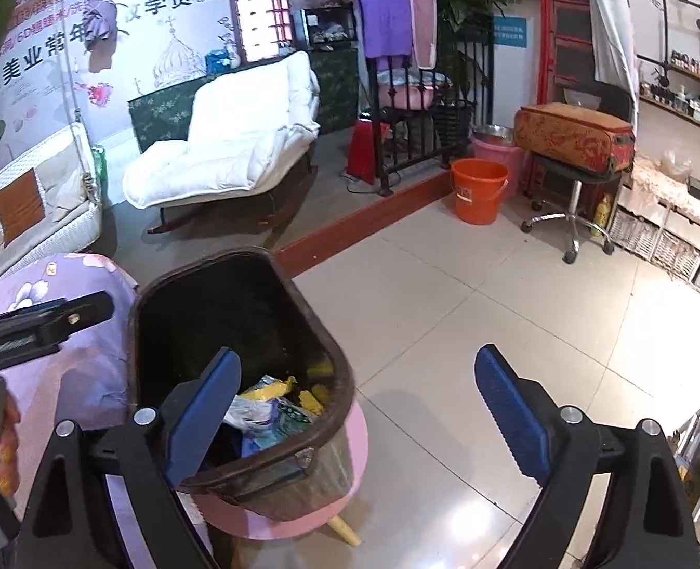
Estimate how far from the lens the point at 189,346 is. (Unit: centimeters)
~43.3 cm.
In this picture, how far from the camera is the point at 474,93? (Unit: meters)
~1.645 m.
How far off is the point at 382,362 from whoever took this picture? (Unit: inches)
~37.0 in.
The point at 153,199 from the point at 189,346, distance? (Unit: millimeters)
~965 mm.
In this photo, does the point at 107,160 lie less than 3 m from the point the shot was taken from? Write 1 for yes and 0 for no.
1
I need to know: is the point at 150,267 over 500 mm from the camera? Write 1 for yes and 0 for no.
1
